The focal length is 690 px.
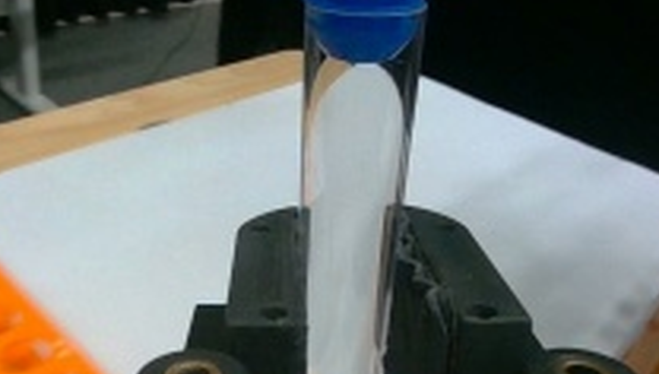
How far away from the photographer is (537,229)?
1.521 feet

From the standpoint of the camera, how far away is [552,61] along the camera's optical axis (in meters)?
1.04

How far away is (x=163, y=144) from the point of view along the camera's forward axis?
1.582 feet

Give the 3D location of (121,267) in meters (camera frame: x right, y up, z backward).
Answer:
(-0.111, -0.043, -0.358)

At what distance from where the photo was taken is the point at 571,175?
1.777 ft

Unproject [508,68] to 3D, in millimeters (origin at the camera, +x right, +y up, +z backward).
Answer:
(273, 181, -1099)

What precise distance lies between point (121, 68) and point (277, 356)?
7.373 feet

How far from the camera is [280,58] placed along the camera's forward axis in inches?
28.45

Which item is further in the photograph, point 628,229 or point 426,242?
point 628,229

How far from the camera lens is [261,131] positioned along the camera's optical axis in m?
0.53

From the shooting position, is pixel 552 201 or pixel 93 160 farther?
pixel 552 201

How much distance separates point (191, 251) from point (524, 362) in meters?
0.32

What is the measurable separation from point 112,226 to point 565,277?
0.885ft

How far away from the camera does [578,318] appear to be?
0.39 metres

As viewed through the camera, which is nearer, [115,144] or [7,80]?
[115,144]

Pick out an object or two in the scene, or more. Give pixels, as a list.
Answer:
- clear test tube (353, 261)

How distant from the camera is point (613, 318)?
0.39 m

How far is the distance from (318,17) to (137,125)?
499mm
